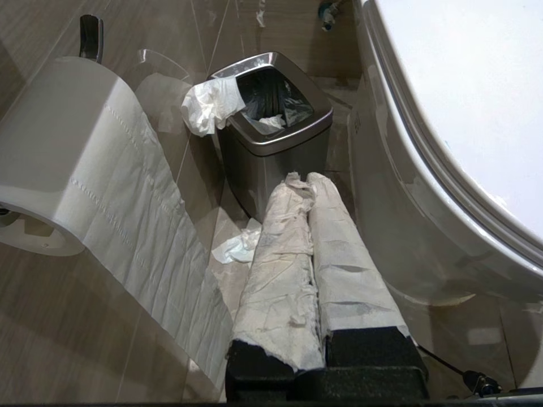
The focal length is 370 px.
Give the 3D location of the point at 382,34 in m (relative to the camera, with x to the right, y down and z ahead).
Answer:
(0.151, -0.231, 0.504)

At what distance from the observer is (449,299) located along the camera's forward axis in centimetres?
70.4

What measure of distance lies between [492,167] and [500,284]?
0.442 feet

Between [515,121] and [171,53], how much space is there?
1.482 ft

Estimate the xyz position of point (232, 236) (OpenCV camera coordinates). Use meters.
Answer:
(-0.088, 0.077, 0.846)

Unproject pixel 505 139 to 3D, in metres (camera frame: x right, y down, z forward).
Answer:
(0.248, -0.067, 0.387)

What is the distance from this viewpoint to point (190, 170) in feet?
2.189

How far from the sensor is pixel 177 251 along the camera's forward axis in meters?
0.325

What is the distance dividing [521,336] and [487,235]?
0.486 meters

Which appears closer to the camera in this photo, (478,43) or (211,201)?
(478,43)

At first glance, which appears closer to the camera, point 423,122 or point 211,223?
point 423,122

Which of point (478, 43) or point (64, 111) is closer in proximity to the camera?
point (64, 111)

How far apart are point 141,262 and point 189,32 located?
1.599 feet

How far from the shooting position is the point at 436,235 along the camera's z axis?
450mm

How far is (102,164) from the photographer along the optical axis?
20.5cm

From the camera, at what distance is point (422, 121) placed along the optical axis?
0.410 m

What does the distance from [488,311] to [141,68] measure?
2.508 feet

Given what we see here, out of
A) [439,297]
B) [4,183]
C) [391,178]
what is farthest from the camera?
[439,297]

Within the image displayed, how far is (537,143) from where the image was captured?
38.3 cm

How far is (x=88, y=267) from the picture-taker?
1.152 ft

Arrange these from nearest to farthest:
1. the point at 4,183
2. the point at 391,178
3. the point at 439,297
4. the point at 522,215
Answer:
1. the point at 4,183
2. the point at 522,215
3. the point at 391,178
4. the point at 439,297

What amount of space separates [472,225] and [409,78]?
18.9 centimetres

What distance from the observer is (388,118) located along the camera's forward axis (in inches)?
19.00
